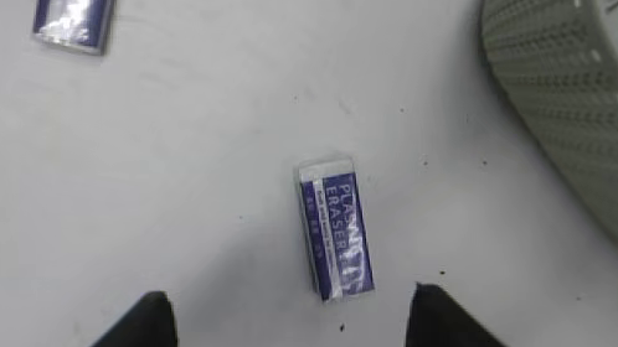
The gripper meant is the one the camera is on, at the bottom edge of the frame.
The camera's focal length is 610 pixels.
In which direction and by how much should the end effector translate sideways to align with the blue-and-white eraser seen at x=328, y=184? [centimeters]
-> right: 1.3 centimeters
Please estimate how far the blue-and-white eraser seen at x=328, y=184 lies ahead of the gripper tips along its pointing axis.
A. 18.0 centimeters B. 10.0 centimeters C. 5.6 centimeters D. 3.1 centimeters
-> B
